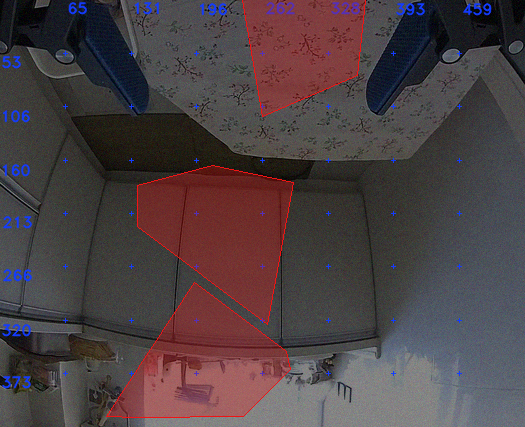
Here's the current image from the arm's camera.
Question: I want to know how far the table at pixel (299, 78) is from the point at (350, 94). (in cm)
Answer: Roughly 9.8 cm.

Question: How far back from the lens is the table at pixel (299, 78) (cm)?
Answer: Roughly 40.2 cm.

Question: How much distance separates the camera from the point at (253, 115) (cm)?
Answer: Roughly 48.3 cm.

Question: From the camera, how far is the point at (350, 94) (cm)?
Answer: Roughly 42.3 cm.

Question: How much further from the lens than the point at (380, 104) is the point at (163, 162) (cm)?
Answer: Roughly 99.8 cm.

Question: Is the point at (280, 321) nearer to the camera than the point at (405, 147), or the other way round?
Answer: The point at (405, 147).

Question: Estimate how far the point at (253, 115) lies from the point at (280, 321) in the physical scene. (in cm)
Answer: Roughly 75.6 cm.

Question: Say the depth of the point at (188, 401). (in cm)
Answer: Roughly 108.0 cm.

